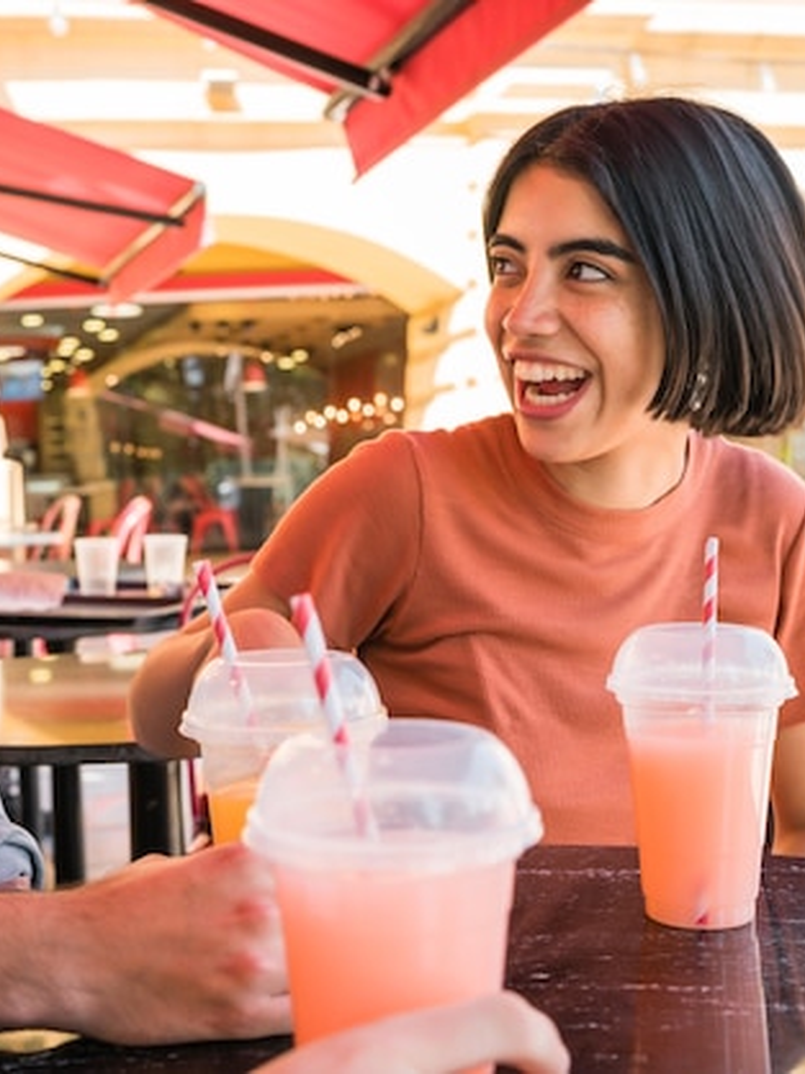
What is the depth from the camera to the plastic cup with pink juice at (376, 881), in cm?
77.4
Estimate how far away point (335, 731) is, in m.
0.83
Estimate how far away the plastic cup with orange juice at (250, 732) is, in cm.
114.0
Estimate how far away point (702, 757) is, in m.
1.20
